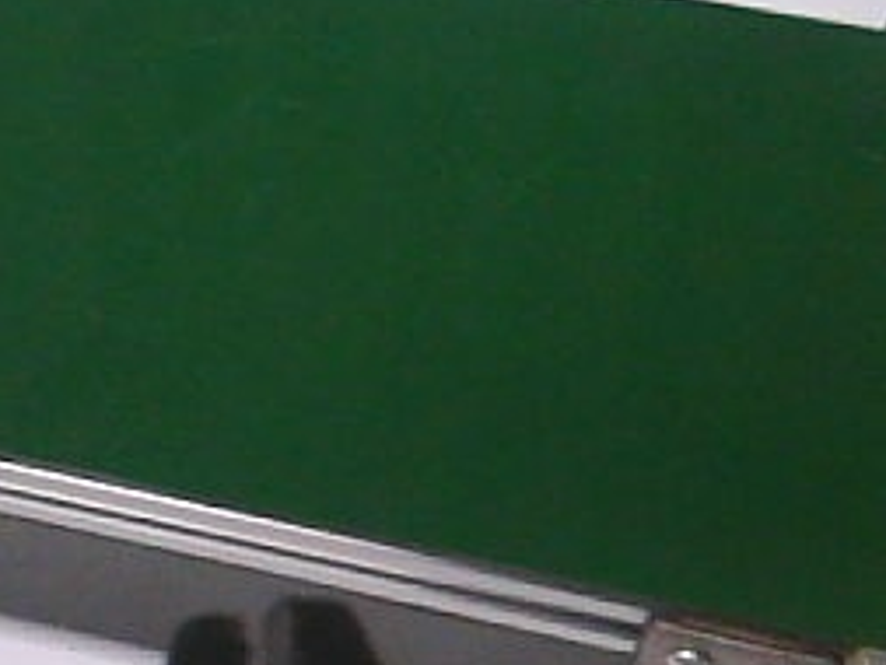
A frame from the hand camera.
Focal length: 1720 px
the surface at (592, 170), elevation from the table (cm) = 6.7
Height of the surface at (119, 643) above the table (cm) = 0.0
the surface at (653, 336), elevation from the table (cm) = 6.7
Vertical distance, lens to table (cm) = 34.4
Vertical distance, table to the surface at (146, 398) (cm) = 6.8
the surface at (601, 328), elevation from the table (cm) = 6.7
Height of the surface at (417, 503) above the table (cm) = 6.8
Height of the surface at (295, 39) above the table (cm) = 6.7
